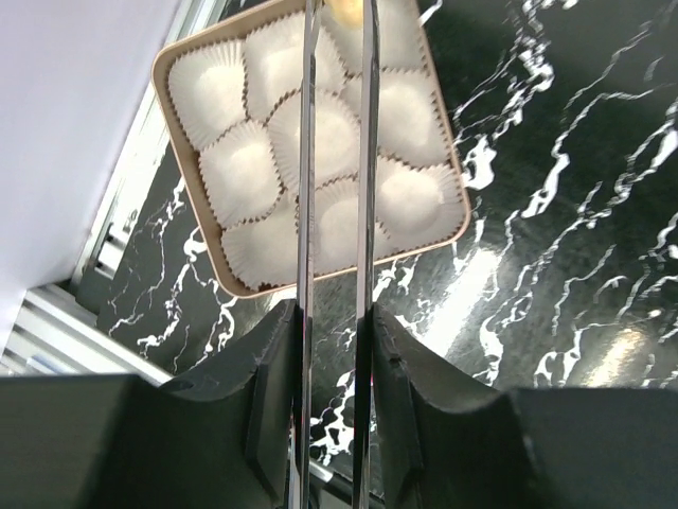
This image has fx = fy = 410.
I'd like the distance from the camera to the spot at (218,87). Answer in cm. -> 30.1
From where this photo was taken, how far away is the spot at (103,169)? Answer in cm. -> 40.1
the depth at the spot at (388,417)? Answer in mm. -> 110
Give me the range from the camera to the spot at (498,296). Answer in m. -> 0.327
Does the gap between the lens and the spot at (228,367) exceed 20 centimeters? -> no
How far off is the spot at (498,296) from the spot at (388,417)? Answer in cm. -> 24.5
